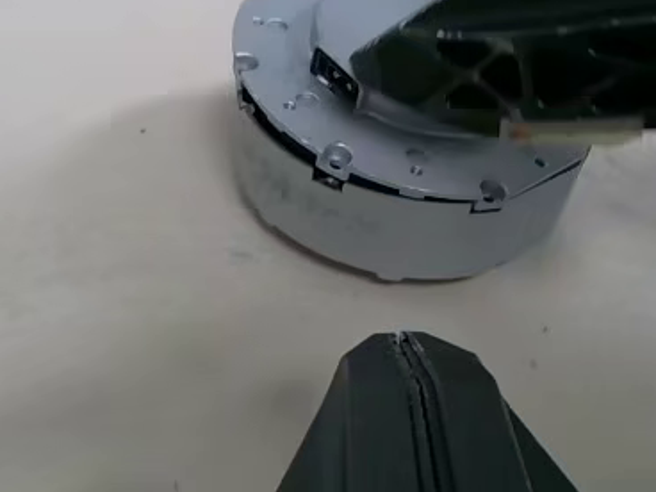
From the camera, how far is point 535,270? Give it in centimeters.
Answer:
17.5 centimeters
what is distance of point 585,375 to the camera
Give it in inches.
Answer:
6.0 inches
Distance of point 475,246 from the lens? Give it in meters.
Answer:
0.160 meters
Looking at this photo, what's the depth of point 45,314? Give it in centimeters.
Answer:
15.0 centimeters
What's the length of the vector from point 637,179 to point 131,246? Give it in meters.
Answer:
0.145 meters
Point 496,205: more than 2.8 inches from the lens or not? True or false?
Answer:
True
